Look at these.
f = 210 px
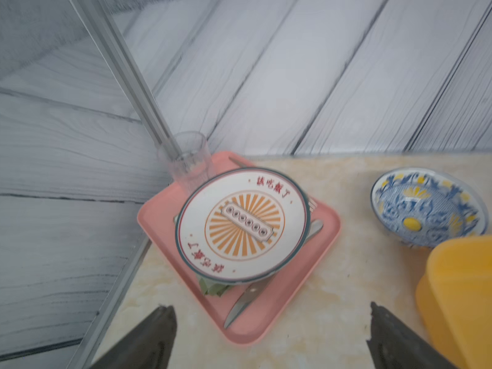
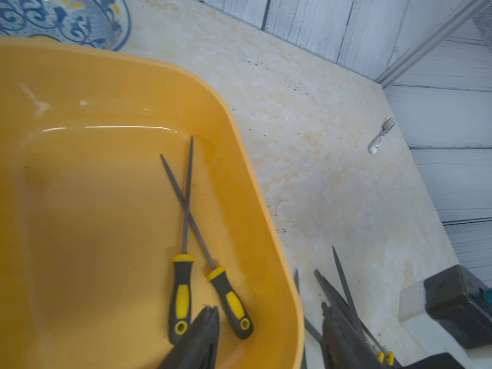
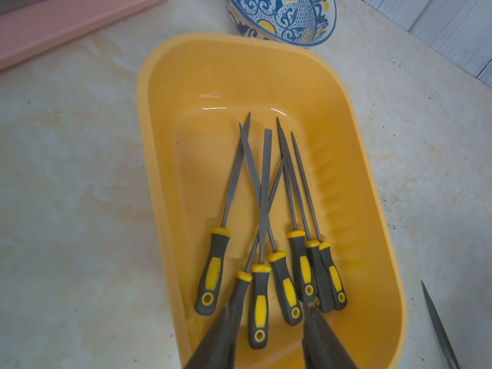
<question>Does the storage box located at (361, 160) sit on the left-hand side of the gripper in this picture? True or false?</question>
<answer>false</answer>
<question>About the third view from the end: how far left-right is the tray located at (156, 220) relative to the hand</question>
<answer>Lining my fingers up with the tray located at (156, 220) takes a sideways move of 180 millimeters left.</answer>
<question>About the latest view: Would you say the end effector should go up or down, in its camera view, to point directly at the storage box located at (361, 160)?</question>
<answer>In the camera picture, the jaws need to travel toward the storage box located at (361, 160) by going up.</answer>
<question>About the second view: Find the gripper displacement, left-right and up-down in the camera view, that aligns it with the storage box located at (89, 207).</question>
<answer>You point straight at the storage box located at (89, 207) after moving 131 millimeters left and 7 millimeters up.</answer>
